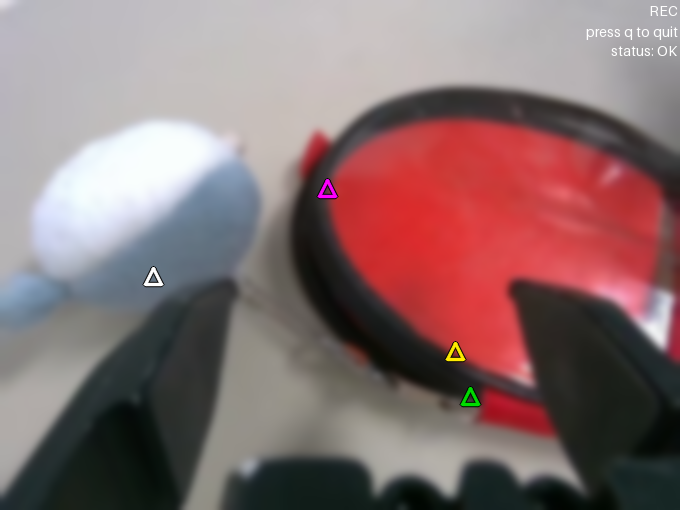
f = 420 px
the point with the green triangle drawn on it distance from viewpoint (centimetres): 13.1
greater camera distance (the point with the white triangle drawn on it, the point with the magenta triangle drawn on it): point with the magenta triangle drawn on it
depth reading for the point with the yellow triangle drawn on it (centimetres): 14.5
